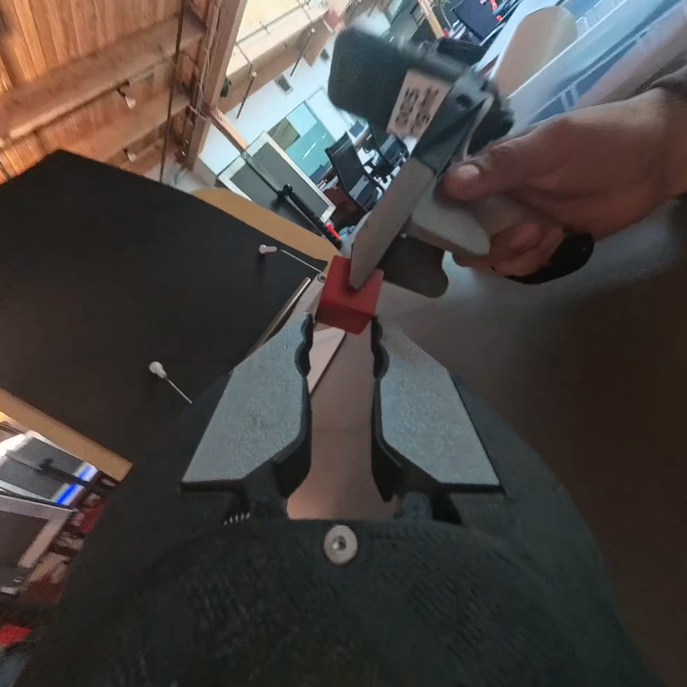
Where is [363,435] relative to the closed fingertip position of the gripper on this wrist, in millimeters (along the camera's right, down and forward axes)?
(18, 97, 106)

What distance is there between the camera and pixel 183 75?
468.0 centimetres

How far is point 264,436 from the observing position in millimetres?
74

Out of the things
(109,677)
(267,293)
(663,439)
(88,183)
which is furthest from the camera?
(88,183)

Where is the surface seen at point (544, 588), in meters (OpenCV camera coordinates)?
(0.032, 0.038, 0.045)

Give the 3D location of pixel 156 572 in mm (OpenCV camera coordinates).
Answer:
(-30, 37, 47)

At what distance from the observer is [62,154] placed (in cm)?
41.9

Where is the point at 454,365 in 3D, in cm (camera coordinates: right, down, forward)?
(9.1, 1.8, 23.6)

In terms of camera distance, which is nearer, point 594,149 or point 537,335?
point 594,149

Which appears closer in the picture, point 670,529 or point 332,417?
point 670,529

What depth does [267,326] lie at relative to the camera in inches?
12.60

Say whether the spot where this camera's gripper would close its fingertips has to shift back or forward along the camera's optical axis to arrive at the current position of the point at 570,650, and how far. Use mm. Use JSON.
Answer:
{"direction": "back", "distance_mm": 113}

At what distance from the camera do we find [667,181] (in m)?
0.158

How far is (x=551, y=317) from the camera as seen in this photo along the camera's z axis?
0.662 ft

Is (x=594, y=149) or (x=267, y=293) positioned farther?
(x=267, y=293)

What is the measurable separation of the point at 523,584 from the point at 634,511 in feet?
0.394

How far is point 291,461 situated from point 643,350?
0.626 ft

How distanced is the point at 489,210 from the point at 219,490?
0.186 m

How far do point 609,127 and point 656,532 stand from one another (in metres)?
0.181

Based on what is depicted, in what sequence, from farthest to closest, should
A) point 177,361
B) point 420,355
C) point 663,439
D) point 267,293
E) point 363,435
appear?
point 267,293
point 177,361
point 363,435
point 663,439
point 420,355

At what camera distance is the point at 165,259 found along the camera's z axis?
1.109ft

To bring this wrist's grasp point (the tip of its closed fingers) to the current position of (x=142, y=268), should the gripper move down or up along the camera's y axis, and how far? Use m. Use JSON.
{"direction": "up", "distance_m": 0.070}

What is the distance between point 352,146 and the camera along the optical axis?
263.4 cm

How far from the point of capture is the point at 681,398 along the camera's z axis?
130mm

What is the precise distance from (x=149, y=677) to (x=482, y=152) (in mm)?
200

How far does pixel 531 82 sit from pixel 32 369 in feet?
1.625

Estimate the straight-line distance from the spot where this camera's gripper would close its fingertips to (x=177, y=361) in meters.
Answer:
0.215
